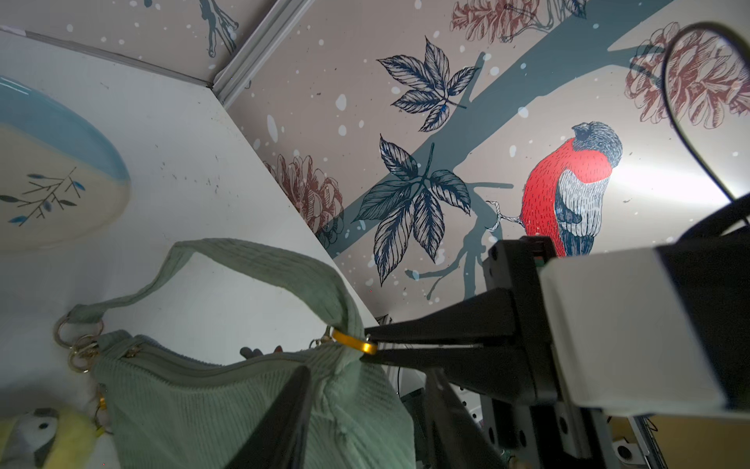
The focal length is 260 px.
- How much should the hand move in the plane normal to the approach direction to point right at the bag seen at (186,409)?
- 12.0 cm to the left, then 8.7 cm down.
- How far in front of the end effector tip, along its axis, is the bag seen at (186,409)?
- 4.1 cm.
